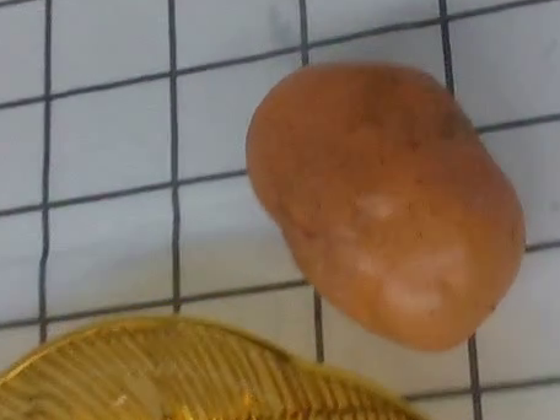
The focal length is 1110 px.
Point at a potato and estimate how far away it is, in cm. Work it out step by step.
Location: (380, 183)
Edges: (301, 70), (474, 329)
Size in pixels = √((474 - 301)² + (329 - 70)²) = 311 px
Actual size ≈ 8.7 cm
Depth = focal length · actual size / size in pixels = 1110 · 8.7 / 311 = 31.1 cm
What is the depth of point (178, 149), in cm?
37.3
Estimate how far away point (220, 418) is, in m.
0.327
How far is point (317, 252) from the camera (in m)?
0.301
